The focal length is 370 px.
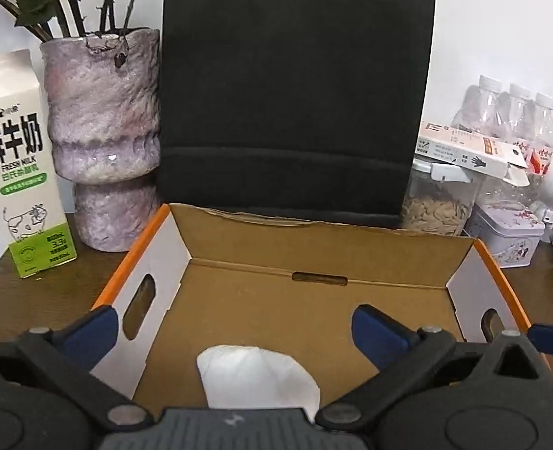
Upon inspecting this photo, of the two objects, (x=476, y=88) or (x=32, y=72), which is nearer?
(x=32, y=72)

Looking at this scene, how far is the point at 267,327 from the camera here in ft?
1.064

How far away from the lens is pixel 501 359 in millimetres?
78

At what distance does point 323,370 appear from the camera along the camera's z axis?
0.289 m

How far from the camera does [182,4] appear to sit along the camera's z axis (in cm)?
27.5

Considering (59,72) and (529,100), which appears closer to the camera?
(59,72)

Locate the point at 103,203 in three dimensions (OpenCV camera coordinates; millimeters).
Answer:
(-184, -23, 360)

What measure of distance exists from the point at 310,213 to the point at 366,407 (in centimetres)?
32.4

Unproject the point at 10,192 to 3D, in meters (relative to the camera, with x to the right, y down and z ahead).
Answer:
(-0.256, -0.031, 0.287)

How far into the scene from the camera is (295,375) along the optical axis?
10.23 inches

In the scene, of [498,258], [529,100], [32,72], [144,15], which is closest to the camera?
[32,72]

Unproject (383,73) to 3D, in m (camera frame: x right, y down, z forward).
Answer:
(0.103, -0.140, 0.313)

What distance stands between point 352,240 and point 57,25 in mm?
381

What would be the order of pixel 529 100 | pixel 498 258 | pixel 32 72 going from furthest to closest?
pixel 529 100
pixel 498 258
pixel 32 72

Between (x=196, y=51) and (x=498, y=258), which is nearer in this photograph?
(x=196, y=51)

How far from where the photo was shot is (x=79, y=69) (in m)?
0.273

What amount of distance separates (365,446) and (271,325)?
0.918 ft

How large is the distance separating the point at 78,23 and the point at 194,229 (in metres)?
0.234

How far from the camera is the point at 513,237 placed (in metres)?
0.407

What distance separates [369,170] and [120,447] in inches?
13.81

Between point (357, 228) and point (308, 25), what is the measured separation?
197 mm

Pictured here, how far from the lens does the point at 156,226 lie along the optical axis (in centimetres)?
32.5

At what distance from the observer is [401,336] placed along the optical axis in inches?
4.14
